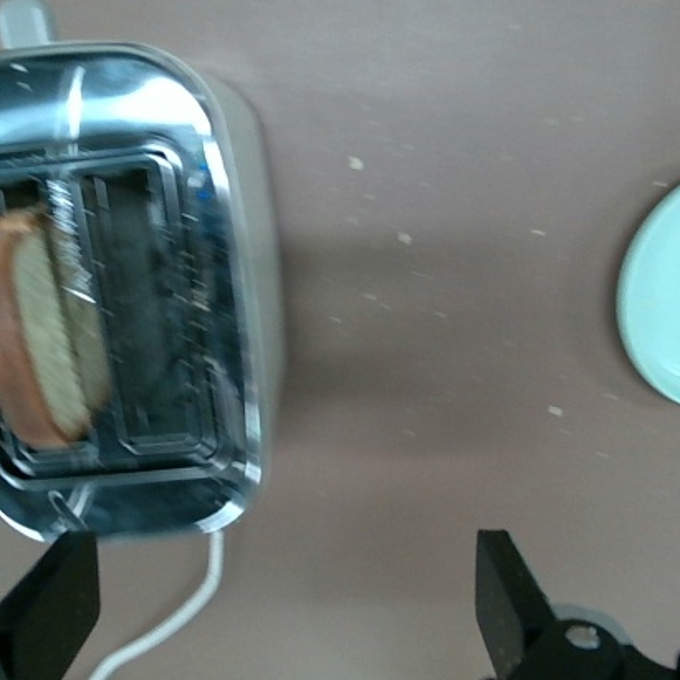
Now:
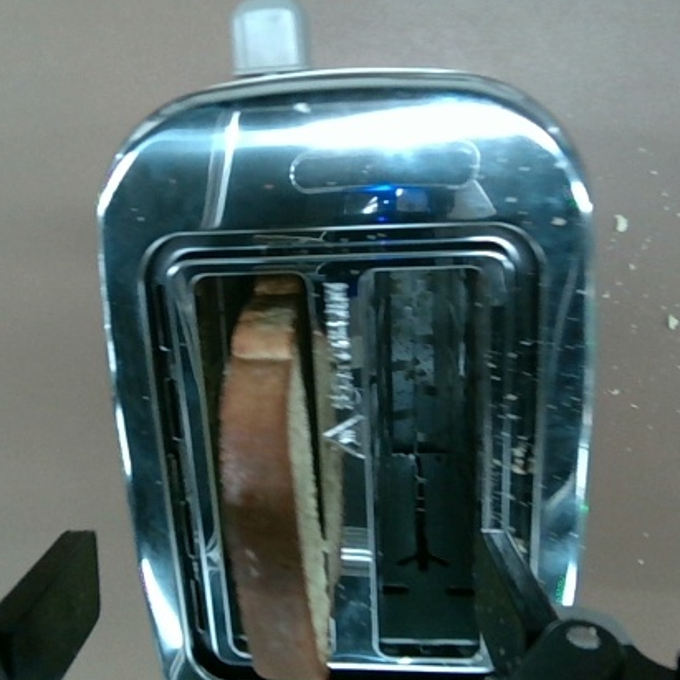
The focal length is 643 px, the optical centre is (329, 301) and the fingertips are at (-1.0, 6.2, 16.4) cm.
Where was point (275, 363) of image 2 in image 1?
[12, 231]
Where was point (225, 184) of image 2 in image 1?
out of view
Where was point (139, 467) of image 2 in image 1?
out of view
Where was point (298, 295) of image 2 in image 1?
[39, 195]
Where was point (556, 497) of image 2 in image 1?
[222, 321]
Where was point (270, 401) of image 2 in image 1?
[2, 249]
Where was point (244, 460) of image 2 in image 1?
out of view
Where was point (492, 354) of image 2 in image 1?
[166, 224]
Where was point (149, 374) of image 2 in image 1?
out of view
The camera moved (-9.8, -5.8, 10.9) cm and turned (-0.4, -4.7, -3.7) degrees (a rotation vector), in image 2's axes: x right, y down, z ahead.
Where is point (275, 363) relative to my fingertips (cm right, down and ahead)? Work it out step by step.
Same point in image 1: (12, 231)
Lens distortion: small
With the camera's turn undone = (12, 231) rotated by (0.4, 4.7, 3.7) degrees = (80, 211)
Parallax in x = 80 - 275 = -195 px
Pixels from centre = 80 - 329 = -249 px
Depth = (focal length * move right - pixels from centre * move ahead) / parallax = (643 * (-9.8) - (-249) * 10.9) / (-195) = (-6301.4 - (-2714.1)) / (-195) = -3587.3 / (-195) = 18.4 cm
Right of the camera = (x - centre x) * depth / focal length = (275 - 329) * 18.4 / 643 = -1.5 cm
Down from the camera = (y - centre y) * depth / focal length = (363 - 301) * 18.4 / 643 = 1.8 cm
Offset = (right, down, depth) - fingertips = (-1.5, 1.8, 18.4) - (-1.0, 6.2, 16.4) = (-0.5, -4.4, 2.0) cm
Between the fingers? no
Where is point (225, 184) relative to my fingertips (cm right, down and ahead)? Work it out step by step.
Same point in image 1: out of view, so can't triangulate
Depth ≈ 18.3 cm
Right of the camera = (x - centre x) * depth / focal length = (225 - 329) * 18.3 / 643 = -3.0 cm
Down from the camera = (y - centre y) * depth / focal length = (184 - 301) * 18.3 / 643 = -3.3 cm
Offset = (right, down, depth) - fingertips = (-3.0, -3.3, 18.3) - (-1.0, 6.2, 16.4) = (-2.0, -9.5, 1.9) cm
Between the fingers? no
